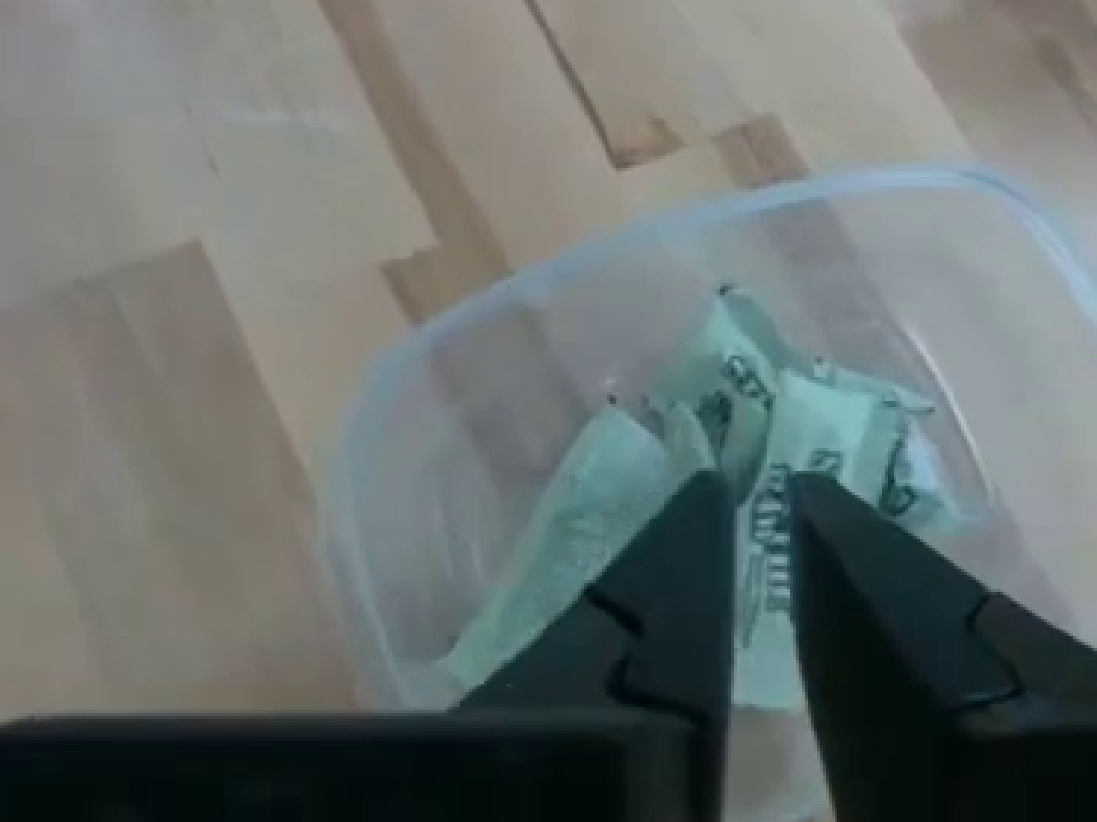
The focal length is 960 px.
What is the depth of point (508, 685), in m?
0.062
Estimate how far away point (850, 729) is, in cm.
8.2
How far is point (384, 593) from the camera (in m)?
0.182
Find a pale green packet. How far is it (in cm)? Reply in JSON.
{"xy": [608, 493], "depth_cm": 18.7}
